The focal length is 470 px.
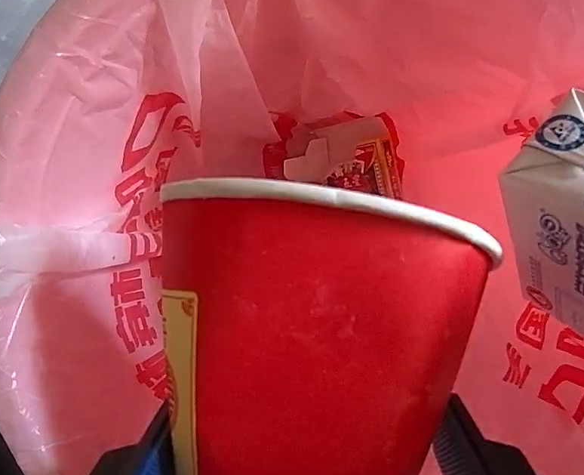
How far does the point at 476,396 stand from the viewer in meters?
0.224

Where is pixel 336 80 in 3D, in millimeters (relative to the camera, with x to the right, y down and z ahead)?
(23, -85, 240)

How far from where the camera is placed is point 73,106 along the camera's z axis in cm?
11.9

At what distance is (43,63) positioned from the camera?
100 millimetres

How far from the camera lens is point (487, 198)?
258 millimetres

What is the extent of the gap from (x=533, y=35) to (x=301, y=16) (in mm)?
90

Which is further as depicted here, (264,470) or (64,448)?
(64,448)

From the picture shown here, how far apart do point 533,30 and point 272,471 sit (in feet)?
0.562

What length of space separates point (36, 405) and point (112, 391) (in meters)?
0.044

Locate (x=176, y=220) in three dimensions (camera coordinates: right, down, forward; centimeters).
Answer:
(-2.4, -0.4, 9.5)

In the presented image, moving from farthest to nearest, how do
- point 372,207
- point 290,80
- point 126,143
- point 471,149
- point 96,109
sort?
point 471,149
point 290,80
point 126,143
point 96,109
point 372,207

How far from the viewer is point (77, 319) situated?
144mm

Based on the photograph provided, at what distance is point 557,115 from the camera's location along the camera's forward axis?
0.103 m

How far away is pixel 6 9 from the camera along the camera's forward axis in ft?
1.142

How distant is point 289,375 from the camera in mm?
81

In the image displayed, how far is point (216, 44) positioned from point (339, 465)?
0.461 feet

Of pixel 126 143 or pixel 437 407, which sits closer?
pixel 437 407

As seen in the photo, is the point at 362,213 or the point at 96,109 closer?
the point at 362,213

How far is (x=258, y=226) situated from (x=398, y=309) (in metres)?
0.029

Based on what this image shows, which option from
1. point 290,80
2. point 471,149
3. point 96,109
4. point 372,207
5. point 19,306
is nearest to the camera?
point 372,207

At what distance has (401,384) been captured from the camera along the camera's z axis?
0.269 feet

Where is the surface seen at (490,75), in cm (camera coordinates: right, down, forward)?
(8.9, -7.7, 19.1)

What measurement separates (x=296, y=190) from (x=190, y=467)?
0.199ft
